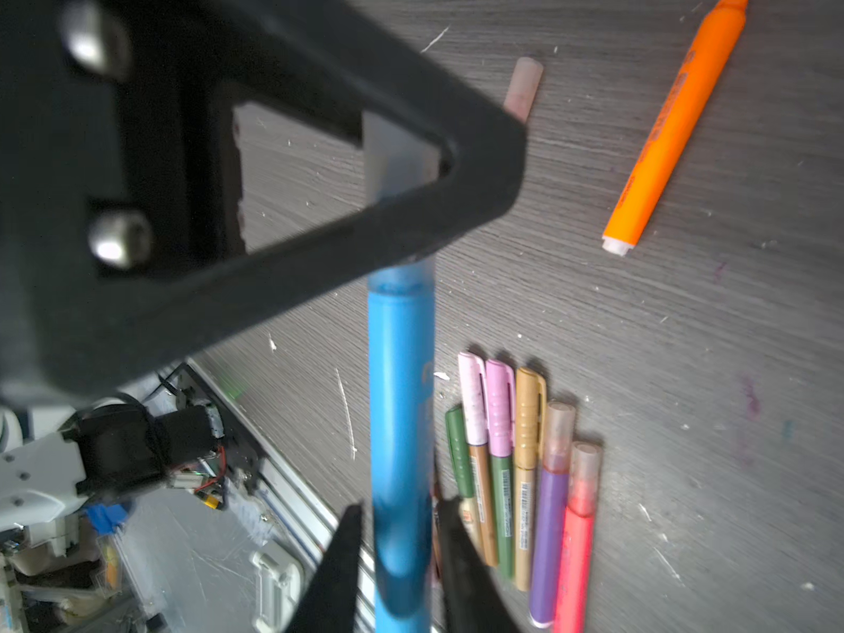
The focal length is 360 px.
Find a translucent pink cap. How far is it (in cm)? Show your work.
Position in the image: (585, 462)
Edges: (580, 515), (588, 443)
Span in the image = √((588 - 580)² + (515 - 443)²) = 72 px
Physical span ≈ 3.8 cm
Depth = focal length × physical span / span in the image = 360 × 3.8 / 72 = 19.0 cm
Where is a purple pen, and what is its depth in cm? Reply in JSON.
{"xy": [557, 433], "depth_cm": 20.3}
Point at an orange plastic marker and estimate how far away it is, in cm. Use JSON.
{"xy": [723, 23], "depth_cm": 14.7}
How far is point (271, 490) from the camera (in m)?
0.41
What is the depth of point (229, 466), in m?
0.44
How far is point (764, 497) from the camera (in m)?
0.16
